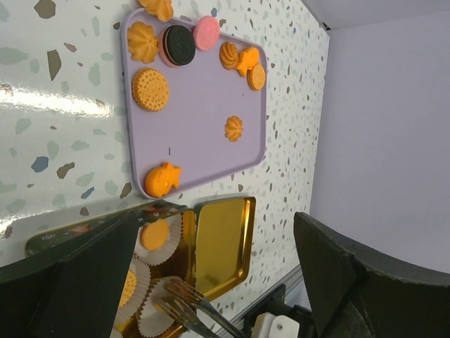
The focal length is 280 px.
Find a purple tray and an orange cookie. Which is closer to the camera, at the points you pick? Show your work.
Purple tray: pixel (183, 135), depth ≈ 38.2 cm
Orange cookie: pixel (150, 87), depth ≈ 31.4 cm
Comparison: 31.4 < 38.2
Closer to the camera: orange cookie
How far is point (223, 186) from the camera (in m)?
0.48
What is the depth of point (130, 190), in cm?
32.7
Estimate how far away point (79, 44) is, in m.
0.26
